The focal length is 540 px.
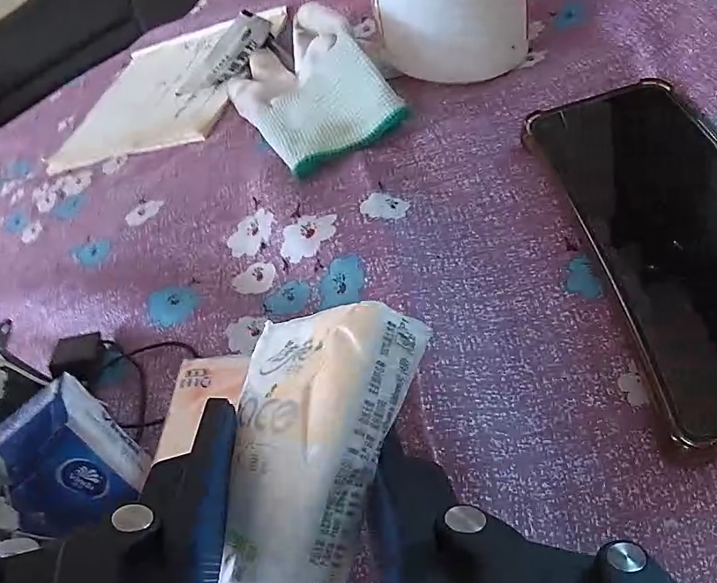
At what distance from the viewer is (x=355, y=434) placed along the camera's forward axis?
10.2 cm

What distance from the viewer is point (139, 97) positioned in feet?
1.364

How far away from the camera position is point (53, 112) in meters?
0.515

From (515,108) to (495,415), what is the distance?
5.97 inches

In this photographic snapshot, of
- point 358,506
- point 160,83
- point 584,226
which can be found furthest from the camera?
point 160,83

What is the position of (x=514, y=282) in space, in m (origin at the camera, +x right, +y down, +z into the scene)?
(0.054, -0.003, 0.184)

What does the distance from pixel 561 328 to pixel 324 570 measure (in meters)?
0.109

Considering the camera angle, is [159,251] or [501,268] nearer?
[501,268]

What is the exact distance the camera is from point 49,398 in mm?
147

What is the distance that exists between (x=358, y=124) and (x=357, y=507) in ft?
0.610

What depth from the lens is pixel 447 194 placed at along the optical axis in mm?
218

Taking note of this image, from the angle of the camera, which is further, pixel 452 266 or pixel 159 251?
pixel 159 251

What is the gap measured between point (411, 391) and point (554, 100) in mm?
155

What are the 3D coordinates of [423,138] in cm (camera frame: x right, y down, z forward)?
(3.1, -7.0, 24.2)

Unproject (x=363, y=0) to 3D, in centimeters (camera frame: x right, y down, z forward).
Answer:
(0.9, -22.5, 37.9)

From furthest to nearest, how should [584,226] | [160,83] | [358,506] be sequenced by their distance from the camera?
[160,83] > [584,226] > [358,506]

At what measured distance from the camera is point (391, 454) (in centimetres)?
10.2

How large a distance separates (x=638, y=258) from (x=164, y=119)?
1.093ft

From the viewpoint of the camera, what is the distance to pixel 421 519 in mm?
83

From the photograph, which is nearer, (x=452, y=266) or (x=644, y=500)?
(x=644, y=500)

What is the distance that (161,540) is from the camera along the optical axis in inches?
2.83

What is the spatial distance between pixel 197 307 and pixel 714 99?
0.800 ft

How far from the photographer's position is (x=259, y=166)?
0.904 feet
